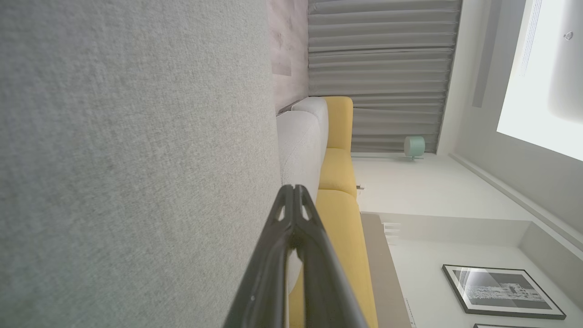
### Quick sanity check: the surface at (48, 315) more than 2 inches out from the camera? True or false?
True

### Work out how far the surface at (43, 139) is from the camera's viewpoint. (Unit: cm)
8.8 centimeters, roughly.

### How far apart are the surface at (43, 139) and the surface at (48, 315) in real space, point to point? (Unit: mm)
79 millimeters

